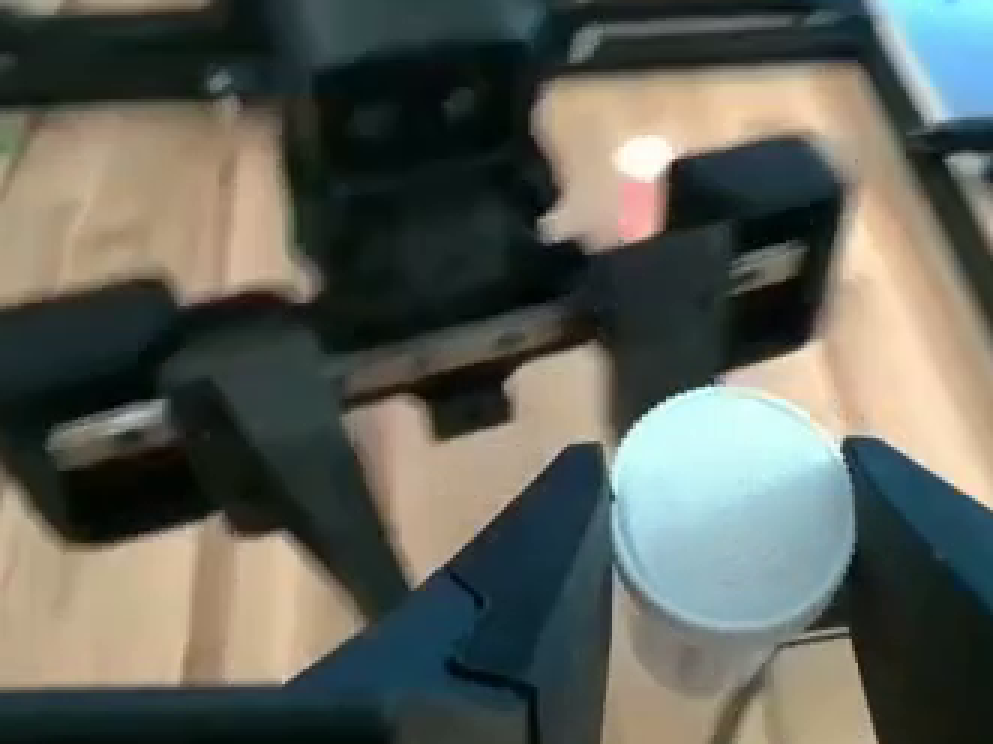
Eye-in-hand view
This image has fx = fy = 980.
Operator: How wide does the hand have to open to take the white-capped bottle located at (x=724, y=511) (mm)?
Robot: The white-capped bottle located at (x=724, y=511): about 24 millimeters.
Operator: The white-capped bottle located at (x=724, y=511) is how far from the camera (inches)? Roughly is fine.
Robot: Around 4 inches.
